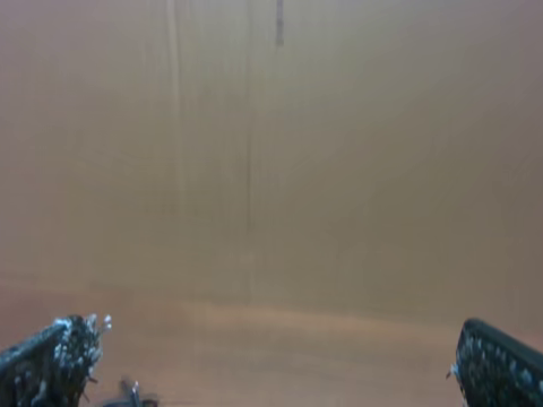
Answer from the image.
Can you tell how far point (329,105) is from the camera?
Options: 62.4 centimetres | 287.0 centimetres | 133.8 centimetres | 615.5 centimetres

62.4 centimetres

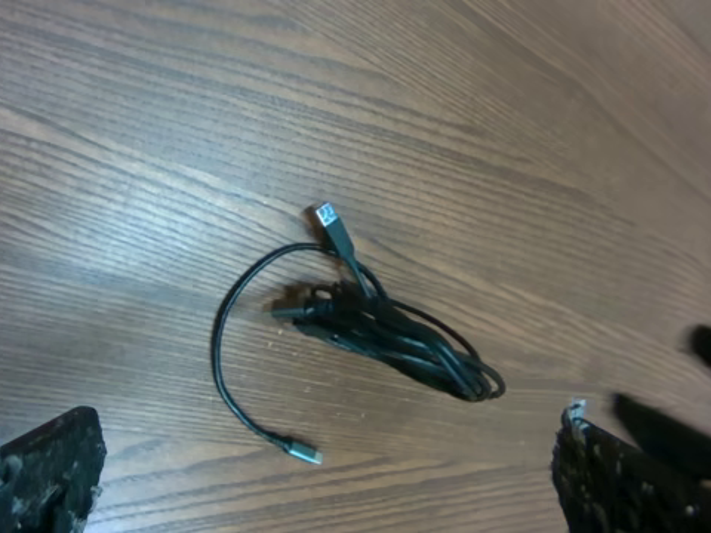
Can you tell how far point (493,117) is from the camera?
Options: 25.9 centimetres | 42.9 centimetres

42.9 centimetres

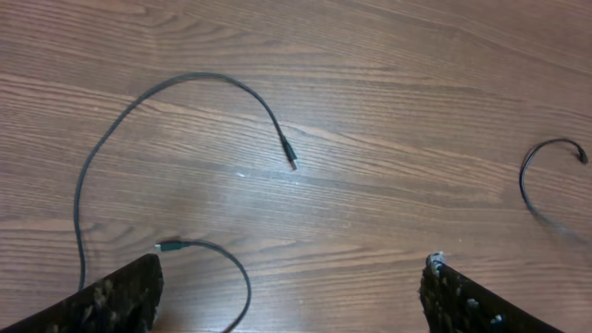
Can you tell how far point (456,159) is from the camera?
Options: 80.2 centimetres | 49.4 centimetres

49.4 centimetres

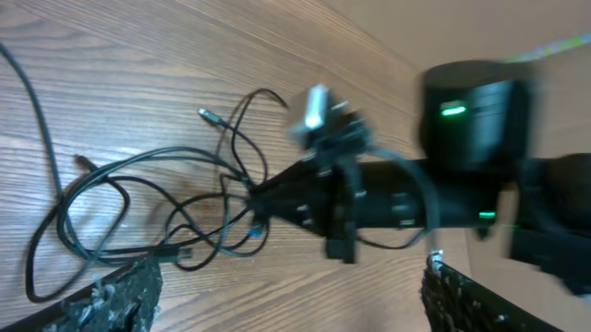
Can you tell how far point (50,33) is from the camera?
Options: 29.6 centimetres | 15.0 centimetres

29.6 centimetres

